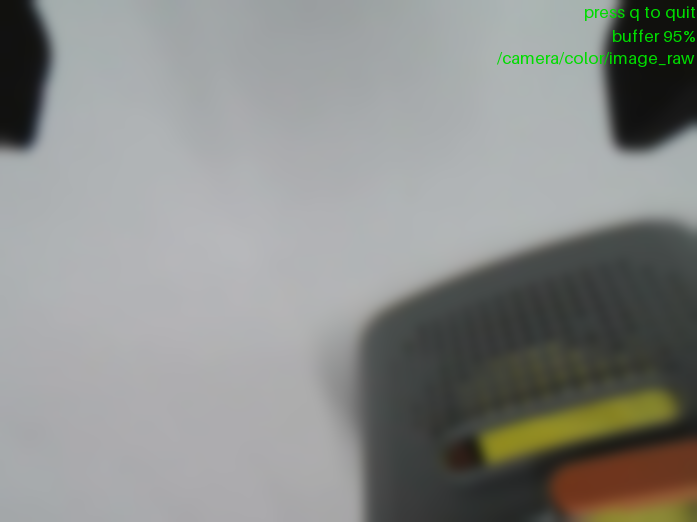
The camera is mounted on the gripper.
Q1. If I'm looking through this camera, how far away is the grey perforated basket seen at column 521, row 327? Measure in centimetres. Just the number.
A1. 40.2

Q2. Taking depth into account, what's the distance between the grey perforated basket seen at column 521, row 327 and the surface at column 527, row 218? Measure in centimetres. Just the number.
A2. 7.3

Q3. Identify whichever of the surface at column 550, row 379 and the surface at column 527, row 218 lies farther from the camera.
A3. surface at column 527, row 218

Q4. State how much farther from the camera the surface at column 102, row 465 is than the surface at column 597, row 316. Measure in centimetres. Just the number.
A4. 17.0

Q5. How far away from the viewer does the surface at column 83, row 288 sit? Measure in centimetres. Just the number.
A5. 44.5

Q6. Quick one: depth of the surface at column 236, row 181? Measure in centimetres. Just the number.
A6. 40.7

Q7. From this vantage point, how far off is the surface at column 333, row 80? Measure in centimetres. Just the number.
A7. 37.8

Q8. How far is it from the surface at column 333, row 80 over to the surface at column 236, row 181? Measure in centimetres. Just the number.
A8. 7.9

